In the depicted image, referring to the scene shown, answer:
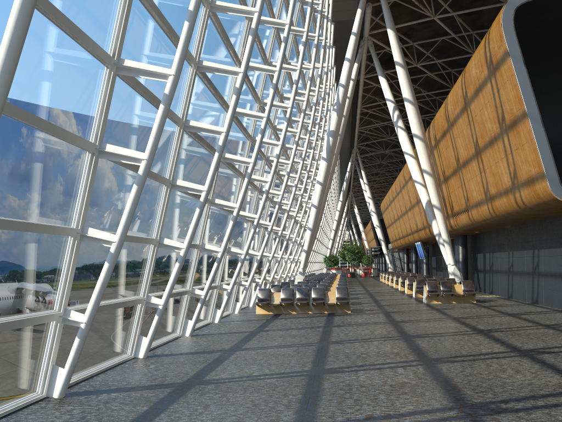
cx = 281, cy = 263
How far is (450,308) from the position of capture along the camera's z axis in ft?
55.4

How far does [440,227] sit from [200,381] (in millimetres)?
18590

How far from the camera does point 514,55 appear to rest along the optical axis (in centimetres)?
1220

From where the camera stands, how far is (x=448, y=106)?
18474mm

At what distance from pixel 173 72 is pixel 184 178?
378 cm

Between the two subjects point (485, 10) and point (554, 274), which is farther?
point (485, 10)

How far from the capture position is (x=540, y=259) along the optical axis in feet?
56.5

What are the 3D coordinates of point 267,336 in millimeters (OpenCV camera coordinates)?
(-316, 1711, 11360)

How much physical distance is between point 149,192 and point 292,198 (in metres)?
11.6

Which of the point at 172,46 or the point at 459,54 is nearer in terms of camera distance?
the point at 172,46

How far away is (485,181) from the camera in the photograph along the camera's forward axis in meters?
16.5

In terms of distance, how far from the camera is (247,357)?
8838mm

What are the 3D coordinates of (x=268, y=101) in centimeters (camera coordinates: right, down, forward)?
(-29, -383, 1145)

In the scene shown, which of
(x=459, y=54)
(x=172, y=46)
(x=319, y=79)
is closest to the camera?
(x=172, y=46)

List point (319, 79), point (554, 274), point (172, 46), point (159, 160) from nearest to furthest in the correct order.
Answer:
point (172, 46), point (159, 160), point (554, 274), point (319, 79)

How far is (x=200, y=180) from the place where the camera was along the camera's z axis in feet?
35.5

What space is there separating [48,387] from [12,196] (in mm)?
2716

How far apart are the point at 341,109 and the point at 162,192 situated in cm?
1556

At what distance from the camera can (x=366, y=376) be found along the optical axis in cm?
711

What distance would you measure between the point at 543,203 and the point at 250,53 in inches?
351

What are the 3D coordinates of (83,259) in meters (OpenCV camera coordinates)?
(-2.75, -0.06, 6.73)

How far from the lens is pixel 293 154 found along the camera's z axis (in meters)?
16.8

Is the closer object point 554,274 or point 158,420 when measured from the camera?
point 158,420
